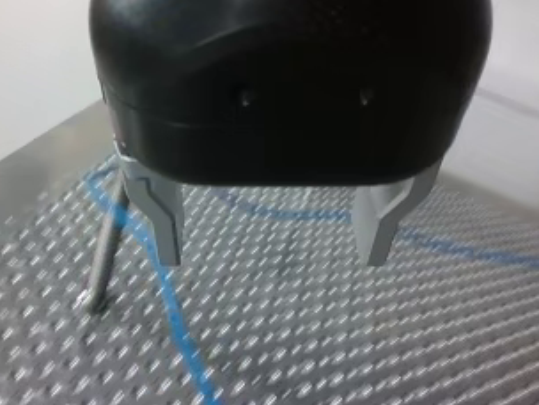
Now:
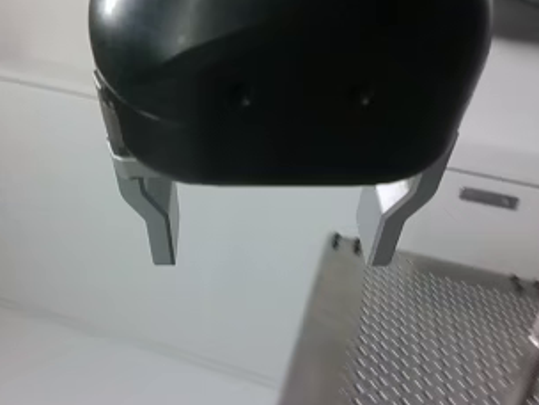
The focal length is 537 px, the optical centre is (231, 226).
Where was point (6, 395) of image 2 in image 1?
out of view
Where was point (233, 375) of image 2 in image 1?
hidden
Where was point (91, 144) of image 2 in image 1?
out of view
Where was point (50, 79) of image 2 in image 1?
out of view
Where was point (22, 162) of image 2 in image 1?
out of view
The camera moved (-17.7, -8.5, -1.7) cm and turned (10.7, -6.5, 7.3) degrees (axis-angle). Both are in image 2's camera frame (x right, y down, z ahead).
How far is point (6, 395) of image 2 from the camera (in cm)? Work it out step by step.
Same point in image 1: out of view, so can't triangulate
Depth by eye: about 132.0 cm
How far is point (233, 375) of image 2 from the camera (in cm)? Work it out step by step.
Same point in image 1: hidden, so can't triangulate
Depth by eye: about 149.9 cm
